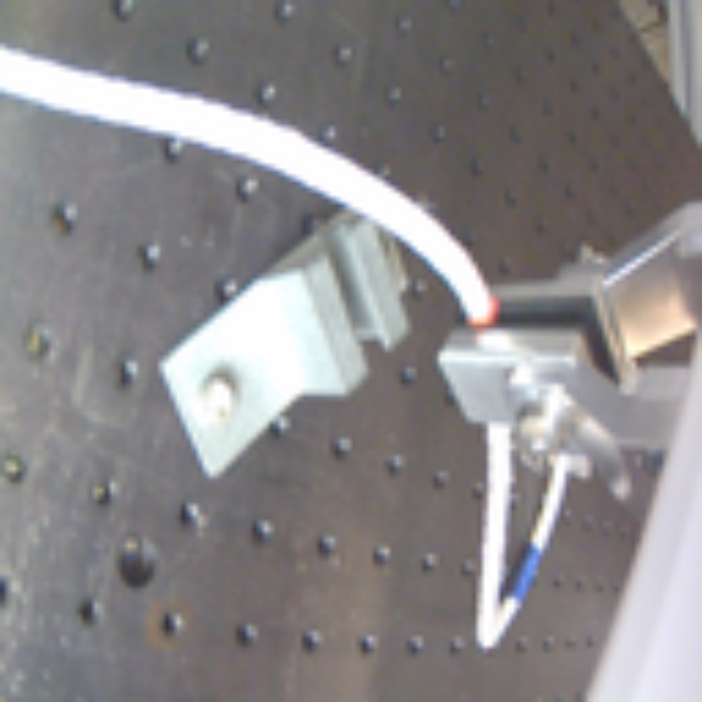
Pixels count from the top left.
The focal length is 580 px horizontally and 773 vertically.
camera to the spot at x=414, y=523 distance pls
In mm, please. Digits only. 209
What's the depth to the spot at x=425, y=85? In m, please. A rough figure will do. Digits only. 0.22
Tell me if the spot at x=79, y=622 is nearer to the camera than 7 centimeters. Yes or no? No.
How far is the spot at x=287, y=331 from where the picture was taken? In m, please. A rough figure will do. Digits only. 0.17
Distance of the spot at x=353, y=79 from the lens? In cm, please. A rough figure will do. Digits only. 20
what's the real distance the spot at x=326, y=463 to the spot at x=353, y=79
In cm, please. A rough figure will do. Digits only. 10
